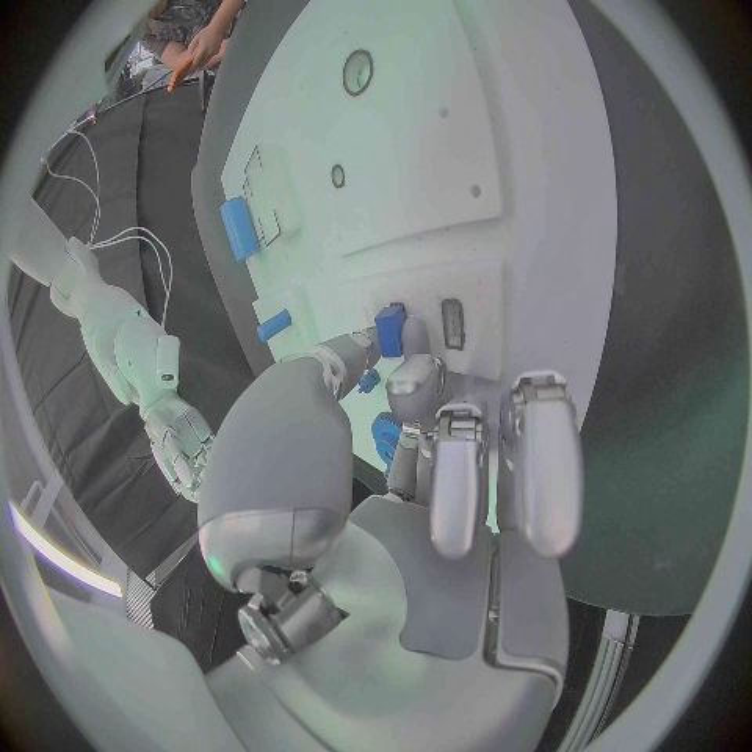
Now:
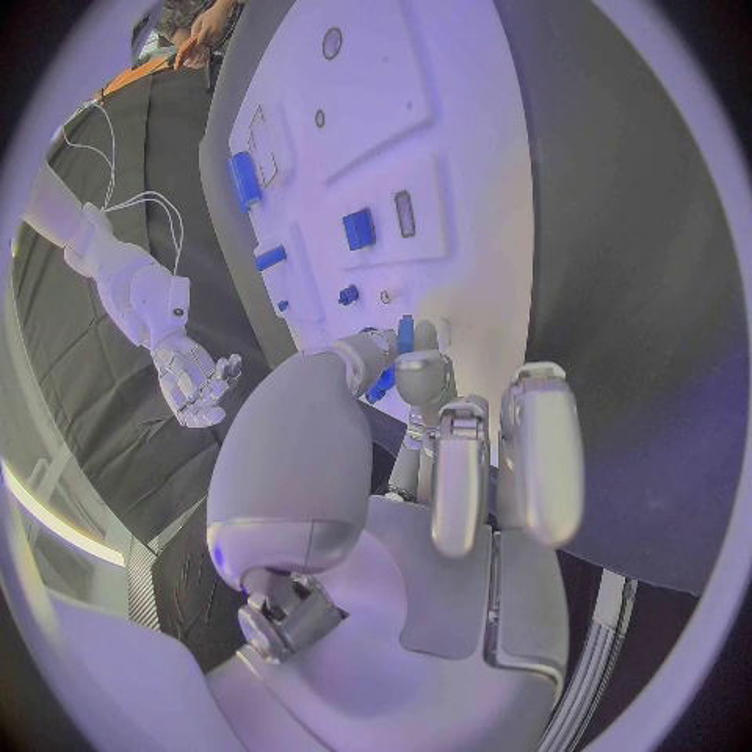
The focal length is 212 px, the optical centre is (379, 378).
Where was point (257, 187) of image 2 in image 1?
[256, 240]
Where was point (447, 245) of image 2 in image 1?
[501, 366]
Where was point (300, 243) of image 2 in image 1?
[307, 312]
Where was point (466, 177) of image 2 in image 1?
[534, 296]
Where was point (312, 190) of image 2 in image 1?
[324, 259]
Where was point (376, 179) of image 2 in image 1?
[417, 272]
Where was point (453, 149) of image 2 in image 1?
[523, 258]
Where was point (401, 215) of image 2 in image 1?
[448, 324]
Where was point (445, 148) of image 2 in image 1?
[513, 254]
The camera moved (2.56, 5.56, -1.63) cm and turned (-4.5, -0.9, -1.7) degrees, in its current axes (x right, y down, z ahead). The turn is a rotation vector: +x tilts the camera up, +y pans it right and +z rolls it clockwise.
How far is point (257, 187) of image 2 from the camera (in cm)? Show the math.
In image 1: (256, 240)
Lens distortion: too large to triangulate
Depth by eye ≈ 21.3 cm
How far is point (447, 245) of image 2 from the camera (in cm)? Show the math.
In image 1: (501, 366)
Lens distortion: too large to triangulate
Depth by eye ≈ 11.9 cm
